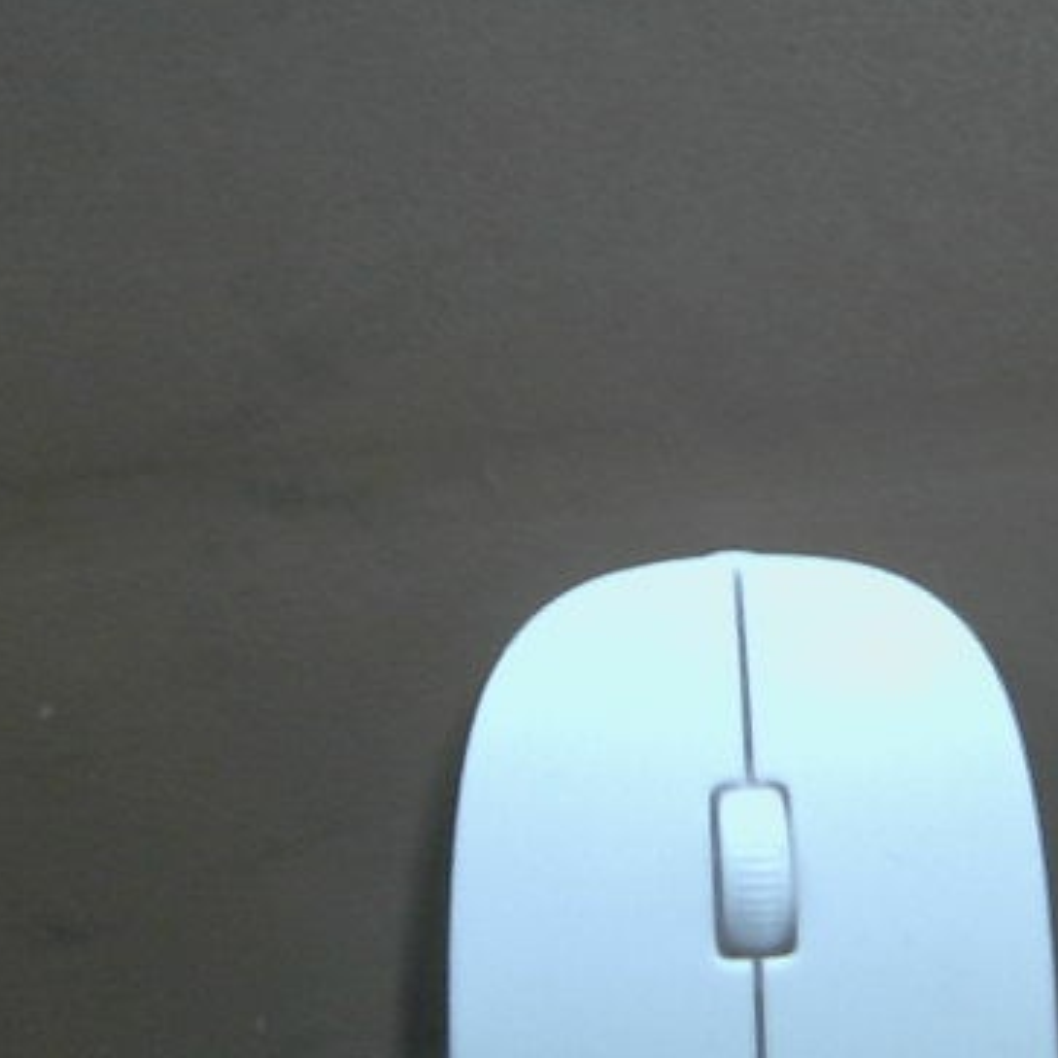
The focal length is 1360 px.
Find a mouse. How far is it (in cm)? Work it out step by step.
Location: (747, 837)
Opposite edges: (459, 804), (1036, 804)
Apparent span = 1036 - 459 = 577 px
Real span ≈ 5.5 cm
Distance = focal length · real span / apparent span = 1360 · 5.5 / 577 = 13.0 cm
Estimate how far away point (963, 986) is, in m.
0.12
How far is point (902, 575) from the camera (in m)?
0.14
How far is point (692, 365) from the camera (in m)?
0.14
